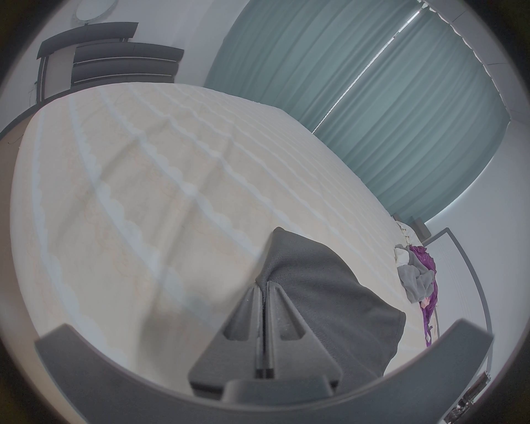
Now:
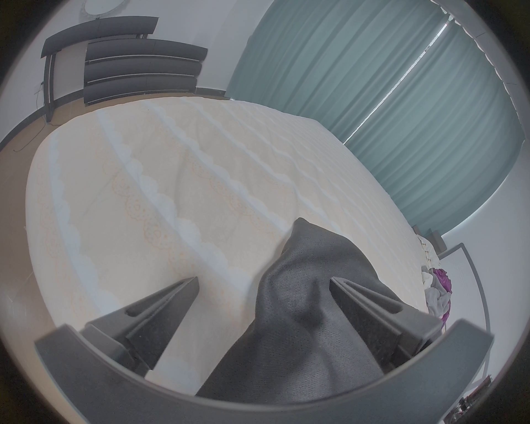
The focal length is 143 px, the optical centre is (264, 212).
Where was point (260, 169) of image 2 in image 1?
[149, 112]
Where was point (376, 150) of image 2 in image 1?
[348, 136]
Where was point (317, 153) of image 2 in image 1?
[245, 116]
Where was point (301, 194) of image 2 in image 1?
[178, 125]
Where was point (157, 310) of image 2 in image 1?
on the gripper
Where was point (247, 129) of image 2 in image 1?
[164, 96]
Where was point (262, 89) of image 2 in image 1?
[236, 84]
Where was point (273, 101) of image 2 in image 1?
[247, 96]
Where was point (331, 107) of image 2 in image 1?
[301, 97]
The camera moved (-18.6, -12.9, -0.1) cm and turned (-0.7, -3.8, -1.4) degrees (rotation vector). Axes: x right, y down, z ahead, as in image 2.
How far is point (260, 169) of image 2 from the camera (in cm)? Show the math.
Same point in image 1: (149, 112)
Lens distortion: too large to triangulate
Depth by eye ≈ 19.1 cm
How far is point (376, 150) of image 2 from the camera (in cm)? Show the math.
Same point in image 1: (348, 136)
Lens distortion: too large to triangulate
Depth by eye ≈ 111.6 cm
